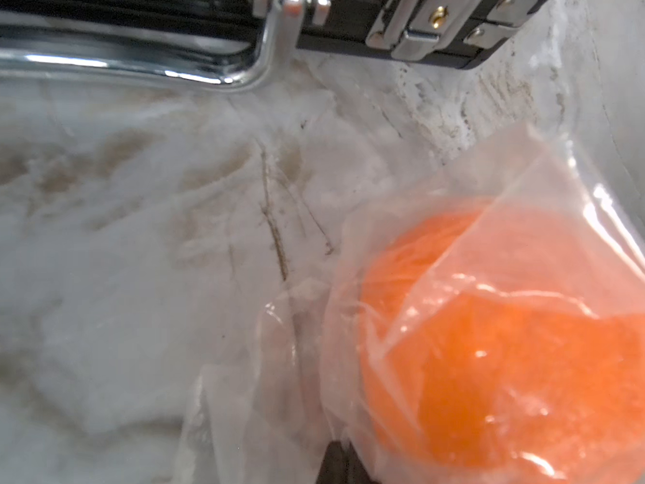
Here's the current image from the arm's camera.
[request] is the chrome handle left of the jaws
Yes or no?
[reply] Yes.
[request] Along the tool's up/down axis, how far is the chrome handle from the gripper's pointing line?
[reply] 9.8 centimetres up.
[request] After going 5 centimetres forward, am I still short of the chrome handle? Yes or no?
[reply] No.
